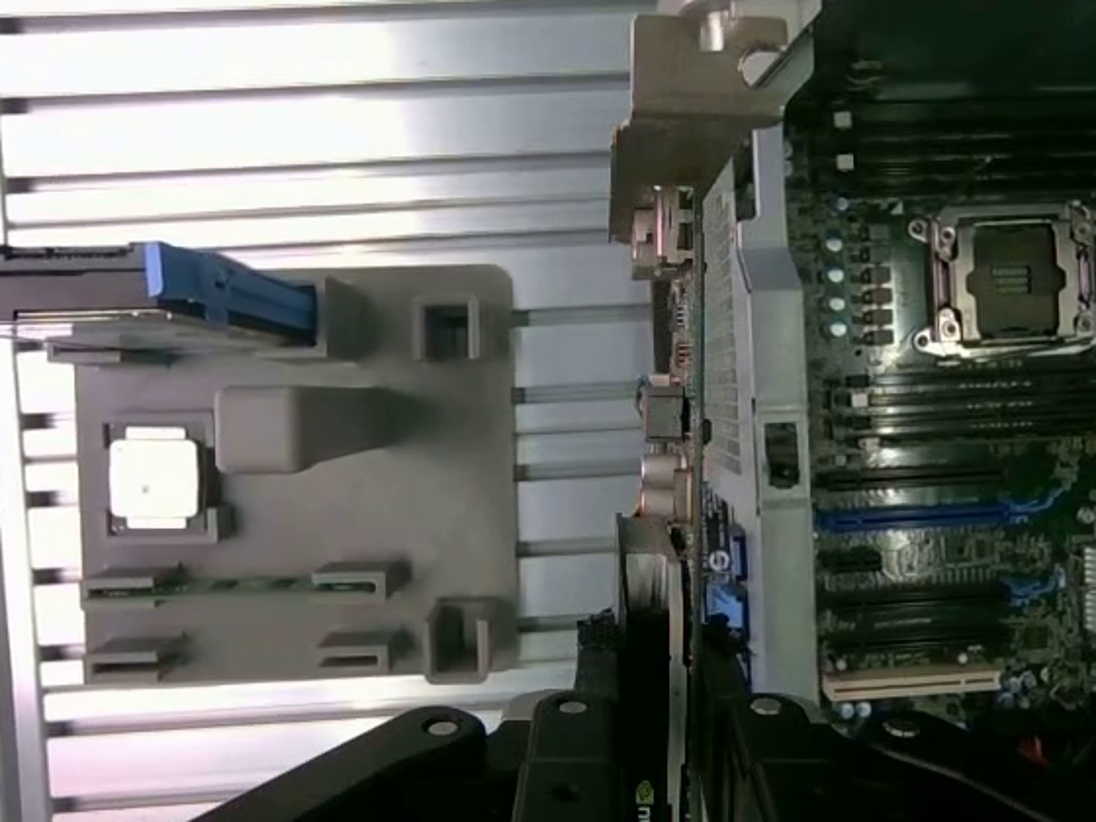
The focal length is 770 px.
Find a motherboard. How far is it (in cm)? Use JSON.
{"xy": [1024, 271], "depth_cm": 38.2}
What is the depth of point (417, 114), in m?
0.393
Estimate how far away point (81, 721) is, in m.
0.397
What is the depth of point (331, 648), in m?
0.371
